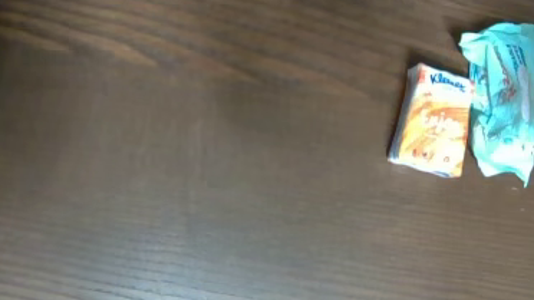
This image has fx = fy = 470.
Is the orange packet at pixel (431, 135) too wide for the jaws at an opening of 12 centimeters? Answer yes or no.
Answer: No
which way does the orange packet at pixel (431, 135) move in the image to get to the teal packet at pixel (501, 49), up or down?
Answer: up
